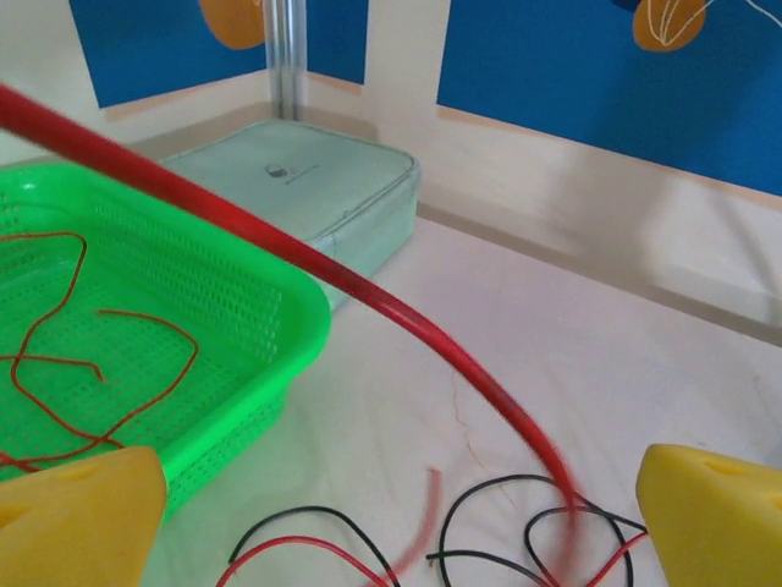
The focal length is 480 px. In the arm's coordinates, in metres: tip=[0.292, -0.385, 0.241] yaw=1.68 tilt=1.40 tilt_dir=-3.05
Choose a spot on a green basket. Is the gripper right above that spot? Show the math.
Green basket: pixel (257, 314)
Where the gripper would land: below the picture
Error right in the picture ≈ -0.096 m
Error up in the picture ≈ 0.239 m
Picture right, in the arm's axes = (cos(yaw), sin(yaw)) = (cos(1.68), sin(1.68)) = (-0.109, 0.994)
Picture up, in the arm's axes = (-sin(yaw), cos(yaw)) = (-0.994, -0.109)
Move = error right · picture right + error up · picture up = -0.096 · (-0.109, 0.994) + 0.239 · (-0.994, -0.109) = (-0.227, -0.121) m
Target = tip + move = (0.292, -0.385) + (-0.227, -0.121) = (0.065, -0.506) m
Length of the move = √((-0.227)² + (-0.121)²) = 0.257 m
Lined up (within 0.02 m)? 0.257 ≥ 0.02, so no
